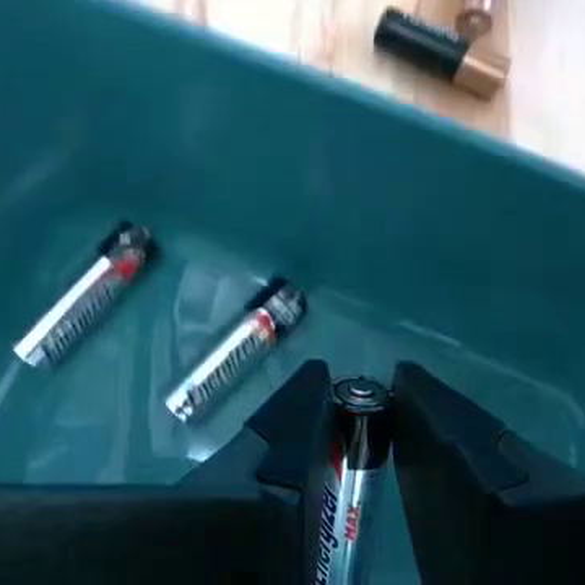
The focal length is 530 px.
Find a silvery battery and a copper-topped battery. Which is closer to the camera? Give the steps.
Silvery battery: pixel (273, 314), depth: about 15.2 cm
Copper-topped battery: pixel (429, 46), depth: about 18.2 cm
Comparison: 15.2 < 18.2
Answer: silvery battery
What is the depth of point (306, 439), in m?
0.071
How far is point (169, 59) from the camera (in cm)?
10.3
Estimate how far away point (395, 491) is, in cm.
14.7
